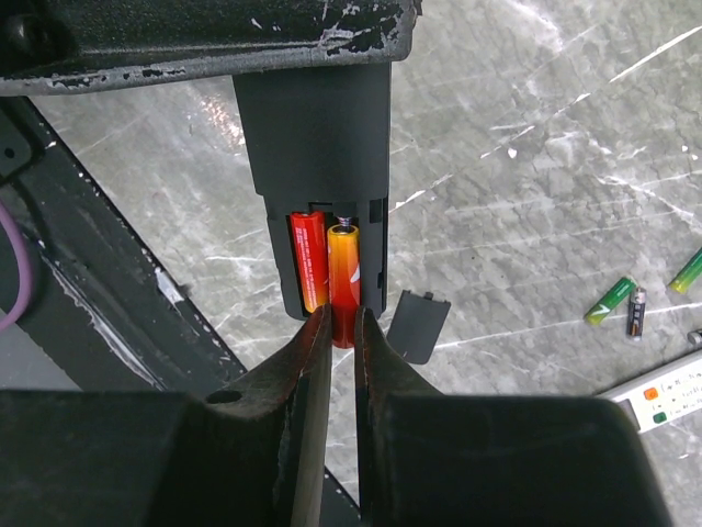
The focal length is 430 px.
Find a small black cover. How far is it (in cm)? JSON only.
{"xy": [417, 326], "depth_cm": 33.4}
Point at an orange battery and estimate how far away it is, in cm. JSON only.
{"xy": [343, 269], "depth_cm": 13.7}
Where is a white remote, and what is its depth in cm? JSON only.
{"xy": [658, 392], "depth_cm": 33.7}
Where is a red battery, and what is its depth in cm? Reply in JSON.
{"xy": [307, 269], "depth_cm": 13.8}
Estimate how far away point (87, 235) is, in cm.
30.5
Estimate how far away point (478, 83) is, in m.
0.280
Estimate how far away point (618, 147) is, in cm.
29.6
